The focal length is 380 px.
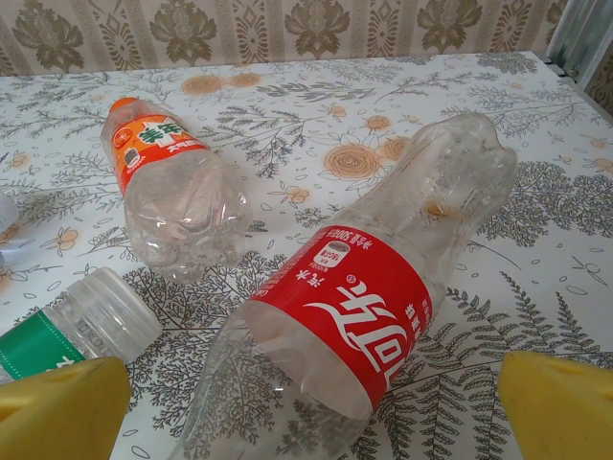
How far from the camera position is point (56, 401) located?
0.226 feet

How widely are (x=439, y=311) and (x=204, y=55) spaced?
373mm

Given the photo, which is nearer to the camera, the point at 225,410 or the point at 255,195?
the point at 225,410

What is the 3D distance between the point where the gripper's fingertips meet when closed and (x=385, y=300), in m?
0.045

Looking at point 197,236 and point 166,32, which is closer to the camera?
point 197,236

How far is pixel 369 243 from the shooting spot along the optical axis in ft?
0.456

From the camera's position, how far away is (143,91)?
1.155 feet

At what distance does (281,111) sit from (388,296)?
23.4 centimetres

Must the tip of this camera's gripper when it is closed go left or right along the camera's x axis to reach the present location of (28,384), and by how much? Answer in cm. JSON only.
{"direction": "left", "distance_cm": 5.8}

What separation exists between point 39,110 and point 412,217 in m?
0.351

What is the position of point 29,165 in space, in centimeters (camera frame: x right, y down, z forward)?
(-21.2, -4.9, 28.0)

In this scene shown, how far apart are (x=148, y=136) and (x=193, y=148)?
0.026 meters

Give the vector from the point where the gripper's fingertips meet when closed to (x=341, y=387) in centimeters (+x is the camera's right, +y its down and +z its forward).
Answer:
(0.9, 1.6, 2.8)

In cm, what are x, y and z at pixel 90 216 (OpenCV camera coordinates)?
(-14.3, -0.9, 24.2)

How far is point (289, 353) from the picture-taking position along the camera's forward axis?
0.124 metres

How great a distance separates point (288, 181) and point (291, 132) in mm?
60

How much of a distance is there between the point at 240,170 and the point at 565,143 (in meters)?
0.247

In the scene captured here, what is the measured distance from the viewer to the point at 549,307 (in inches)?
7.47

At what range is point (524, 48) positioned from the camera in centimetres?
42.8

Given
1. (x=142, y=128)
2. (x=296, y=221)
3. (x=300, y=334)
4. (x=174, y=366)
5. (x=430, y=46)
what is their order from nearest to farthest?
(x=300, y=334) → (x=174, y=366) → (x=142, y=128) → (x=296, y=221) → (x=430, y=46)

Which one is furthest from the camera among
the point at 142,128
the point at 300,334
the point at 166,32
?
the point at 166,32

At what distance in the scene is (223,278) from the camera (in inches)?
8.13

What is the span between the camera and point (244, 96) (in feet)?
1.116

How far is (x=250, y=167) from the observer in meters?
0.271

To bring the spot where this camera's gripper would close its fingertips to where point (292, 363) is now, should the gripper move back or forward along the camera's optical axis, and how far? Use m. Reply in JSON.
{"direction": "forward", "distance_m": 0.031}

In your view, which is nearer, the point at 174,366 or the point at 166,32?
the point at 174,366

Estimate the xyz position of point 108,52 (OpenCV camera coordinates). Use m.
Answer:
(-0.219, -0.194, 0.404)
